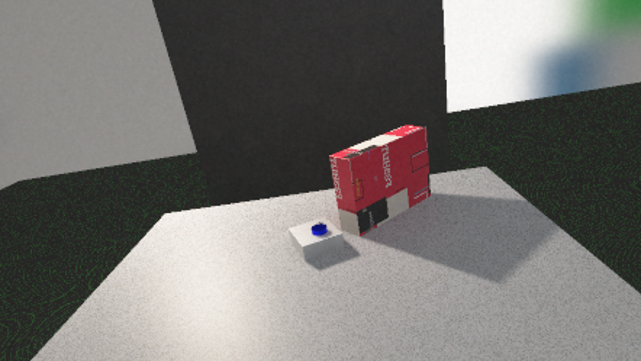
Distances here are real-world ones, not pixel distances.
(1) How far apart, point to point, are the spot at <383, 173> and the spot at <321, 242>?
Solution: 0.14 meters
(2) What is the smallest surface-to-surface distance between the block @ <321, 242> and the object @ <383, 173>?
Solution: 0.02 meters
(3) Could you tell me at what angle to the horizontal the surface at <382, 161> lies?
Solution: 90°
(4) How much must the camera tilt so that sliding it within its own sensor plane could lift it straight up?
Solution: 20°
